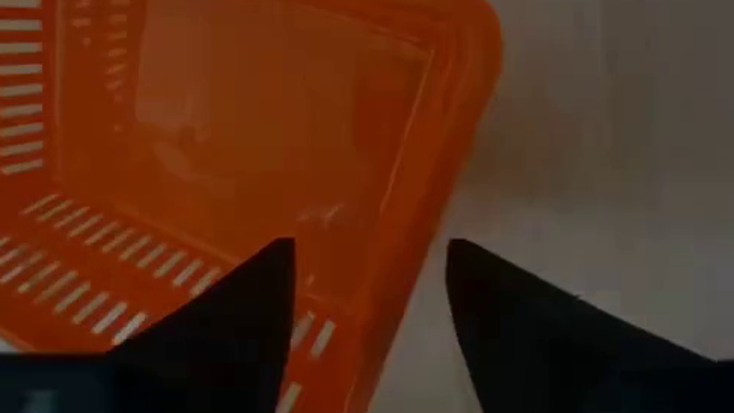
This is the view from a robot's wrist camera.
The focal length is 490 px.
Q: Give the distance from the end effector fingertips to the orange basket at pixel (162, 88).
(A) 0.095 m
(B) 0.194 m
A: (A)
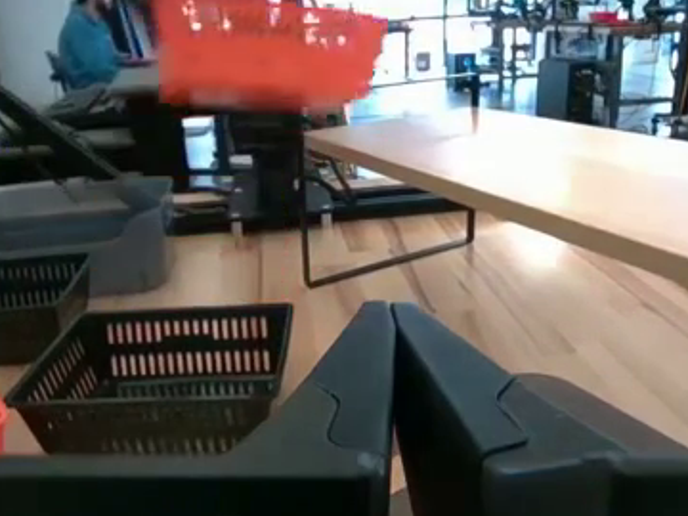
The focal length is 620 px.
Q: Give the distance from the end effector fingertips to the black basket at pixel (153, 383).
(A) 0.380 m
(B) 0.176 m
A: (A)
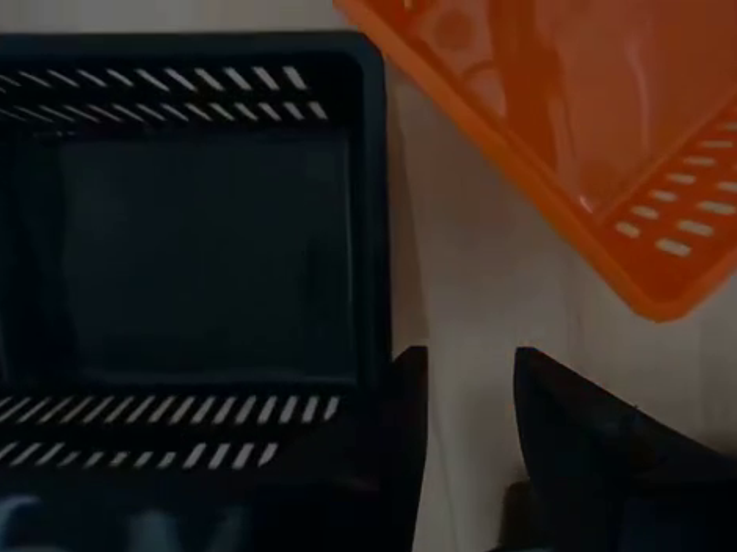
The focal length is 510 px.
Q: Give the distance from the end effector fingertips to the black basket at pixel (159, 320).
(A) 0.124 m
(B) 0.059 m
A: (A)
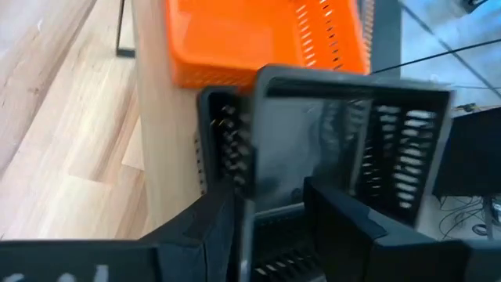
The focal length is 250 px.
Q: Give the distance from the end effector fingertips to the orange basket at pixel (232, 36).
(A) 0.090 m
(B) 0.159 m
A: (B)
